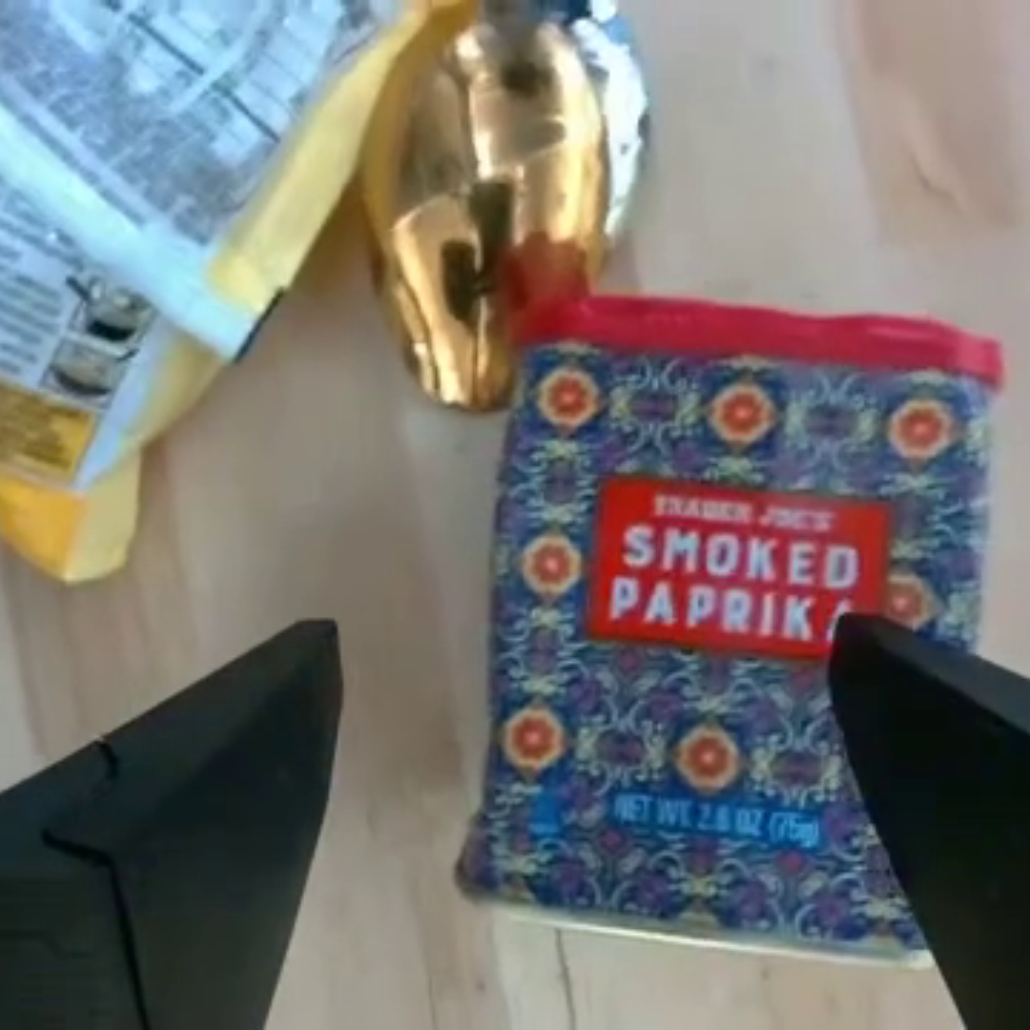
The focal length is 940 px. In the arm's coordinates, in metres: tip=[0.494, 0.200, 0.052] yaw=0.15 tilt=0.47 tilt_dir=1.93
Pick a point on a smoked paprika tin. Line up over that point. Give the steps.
Smoked paprika tin: pixel (742, 476)
Spot straight below the gripper: (612, 662)
Error right in the image ≈ 0.017 m
Error up in the image ≈ 0.024 m
Image right, in the arm's axes = (cos(yaw), sin(yaw)) = (cos(0.15), sin(0.15)) = (0.989, 0.149)
Image up, in the arm's axes = (-sin(yaw), cos(yaw)) = (-0.149, 0.989)
Move = error right × image right + error up × image up = 0.017 × (0.989, 0.149) + 0.024 × (-0.149, 0.989) = (0.013, 0.026) m
Target = tip + move = (0.494, 0.200) + (0.013, 0.026) = (0.507, 0.226) m
Length of the move = √(0.013² + 0.026²) = 0.029 m
Lined up to begin with (within 0.02 m)? 0.029 ≥ 0.02, so no
